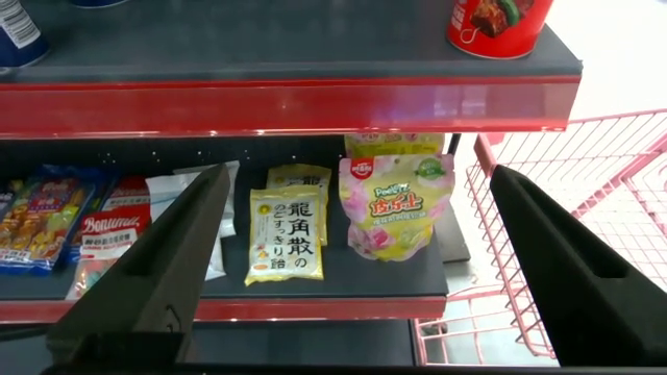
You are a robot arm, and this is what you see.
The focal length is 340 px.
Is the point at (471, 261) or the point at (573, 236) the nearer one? The point at (573, 236).
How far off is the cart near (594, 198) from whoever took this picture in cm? 69.4 cm.
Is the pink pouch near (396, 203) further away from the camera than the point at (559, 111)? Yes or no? Yes.
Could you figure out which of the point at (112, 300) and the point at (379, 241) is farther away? The point at (379, 241).
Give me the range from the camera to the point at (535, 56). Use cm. 26.0 cm.
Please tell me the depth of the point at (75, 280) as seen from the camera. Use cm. 58.3 cm.
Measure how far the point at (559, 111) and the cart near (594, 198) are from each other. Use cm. 56.6 cm.
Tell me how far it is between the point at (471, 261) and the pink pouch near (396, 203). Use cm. 81.9 cm.
